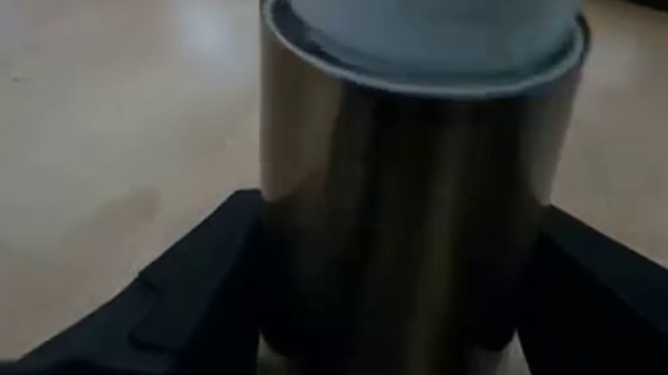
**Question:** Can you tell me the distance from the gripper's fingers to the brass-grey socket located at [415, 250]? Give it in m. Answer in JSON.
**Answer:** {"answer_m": 0.036}

